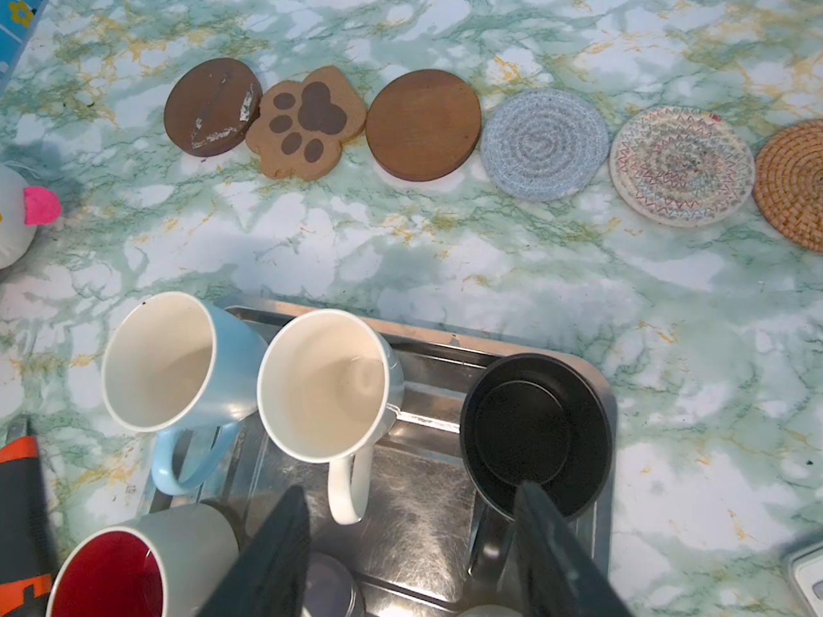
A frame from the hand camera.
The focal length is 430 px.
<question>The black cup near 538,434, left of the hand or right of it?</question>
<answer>Confirmed: right.</answer>
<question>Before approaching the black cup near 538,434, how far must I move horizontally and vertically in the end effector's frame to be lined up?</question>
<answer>Shift 9.9 cm right and 15.6 cm down.</answer>
